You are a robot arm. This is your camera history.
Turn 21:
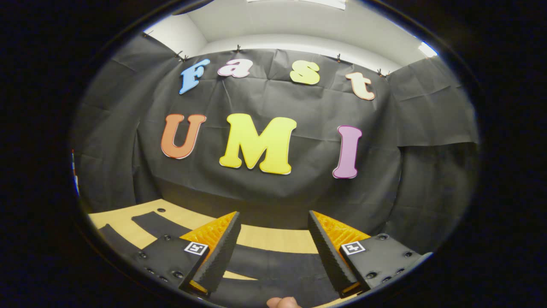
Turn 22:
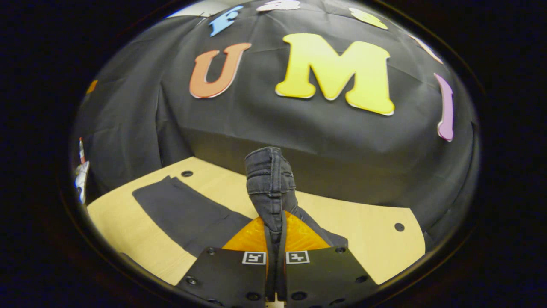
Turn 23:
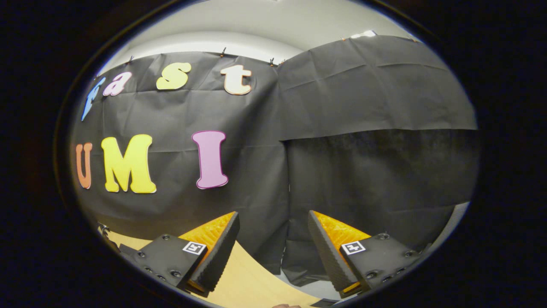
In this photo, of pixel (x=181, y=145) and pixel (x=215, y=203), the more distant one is pixel (x=215, y=203).
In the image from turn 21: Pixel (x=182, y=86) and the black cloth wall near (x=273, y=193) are one hundred twenty-seven centimetres apart.
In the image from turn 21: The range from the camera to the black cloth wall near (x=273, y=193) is eighty-seven centimetres.
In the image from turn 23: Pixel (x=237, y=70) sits eighty-one centimetres from the camera.
